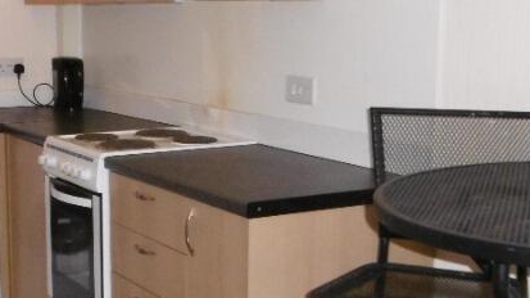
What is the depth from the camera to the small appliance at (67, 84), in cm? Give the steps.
Edge pixels: (67, 56), (67, 113)
Actual size across the line of sight ≈ 27.1 cm
Size in pixels = 113 − 56 = 57 px
Focal length ≈ 910 px
Distance from the camera = focal length × actual size ÷ size in pixels = 910 × 27.1 ÷ 57 = 432.6 cm
